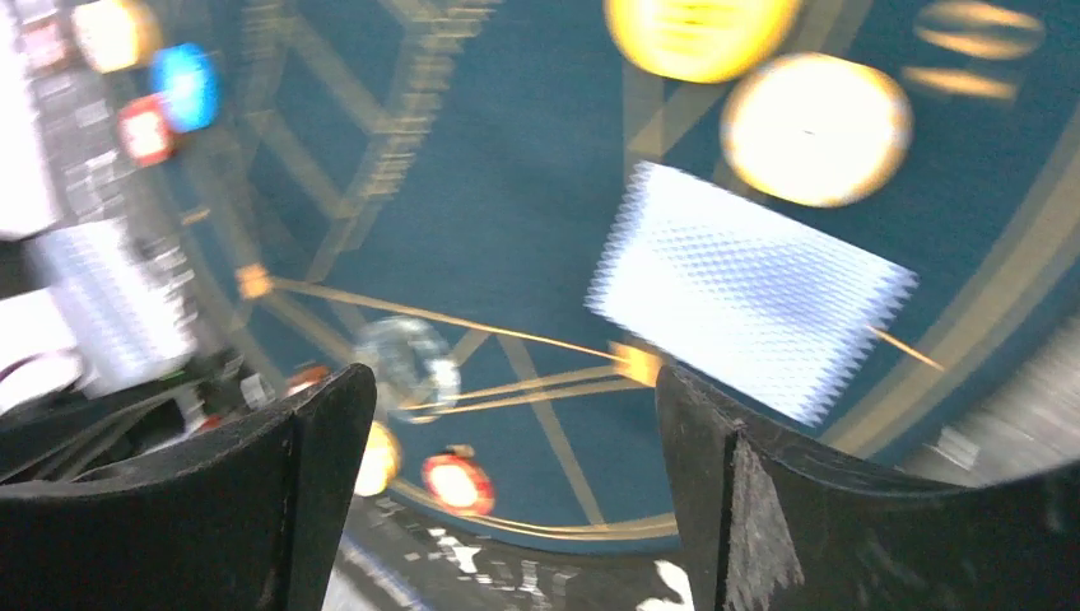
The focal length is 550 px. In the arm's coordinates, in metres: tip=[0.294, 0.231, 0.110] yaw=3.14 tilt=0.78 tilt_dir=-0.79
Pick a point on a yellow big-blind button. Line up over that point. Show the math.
Yellow big-blind button: pixel (696, 41)
Going straight down, the gripper lands at: (646, 292)
Offset right in the image ≈ 0.014 m
Offset up in the image ≈ 0.089 m
Image right, in the arm's axes = (cos(yaw), sin(yaw)) = (cos(3.14), sin(3.14)) = (-1.000, 0.002)
Image up, in the arm's axes = (-sin(yaw), cos(yaw)) = (-0.002, -1.000)
Move = offset right × image right + offset up × image up = 0.014 × (-1.000, 0.002) + 0.089 × (-0.002, -1.000) = (-0.014, -0.089) m
Target = tip + move = (0.294, 0.231) + (-0.014, -0.089) = (0.280, 0.142) m
Distance to move = √((-0.014)² + (-0.089)²) = 0.090 m
Lined up before moving (within 0.02 m)? 0.090 ≥ 0.02, so no
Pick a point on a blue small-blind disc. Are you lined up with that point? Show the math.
Blue small-blind disc: pixel (181, 69)
Going straight down, the gripper lands at: (646, 292)
Offset right in the image ≈ -0.316 m
Offset up in the image ≈ 0.093 m
Image right, in the arm's axes = (cos(yaw), sin(yaw)) = (cos(3.14), sin(3.14)) = (-1.000, 0.002)
Image up, in the arm's axes = (-sin(yaw), cos(yaw)) = (-0.002, -1.000)
Move = offset right × image right + offset up × image up = -0.316 × (-1.000, 0.002) + 0.093 × (-0.002, -1.000) = (0.316, -0.094) m
Target = tip + move = (0.294, 0.231) + (0.316, -0.094) = (0.610, 0.137) m
Distance to move = √(0.316² + (-0.094)²) = 0.330 m
Lined up (within 0.02 m)? 0.330 ≥ 0.02, so no
